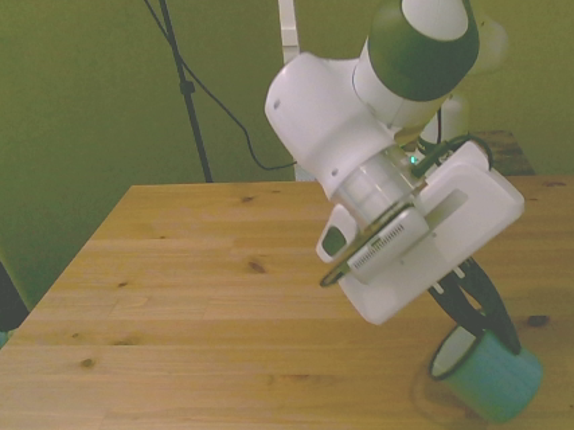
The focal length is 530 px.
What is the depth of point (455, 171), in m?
0.452
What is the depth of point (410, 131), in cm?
54.0
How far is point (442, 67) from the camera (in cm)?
43.9
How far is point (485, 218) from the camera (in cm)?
45.1
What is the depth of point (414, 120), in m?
0.514
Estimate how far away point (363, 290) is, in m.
0.528
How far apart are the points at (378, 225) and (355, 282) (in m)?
0.076
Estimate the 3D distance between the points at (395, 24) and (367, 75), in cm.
6.5
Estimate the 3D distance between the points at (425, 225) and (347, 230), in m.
0.073
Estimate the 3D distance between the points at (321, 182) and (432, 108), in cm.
12.6
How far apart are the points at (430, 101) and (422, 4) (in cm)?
8.6
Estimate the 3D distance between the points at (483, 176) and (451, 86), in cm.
8.6
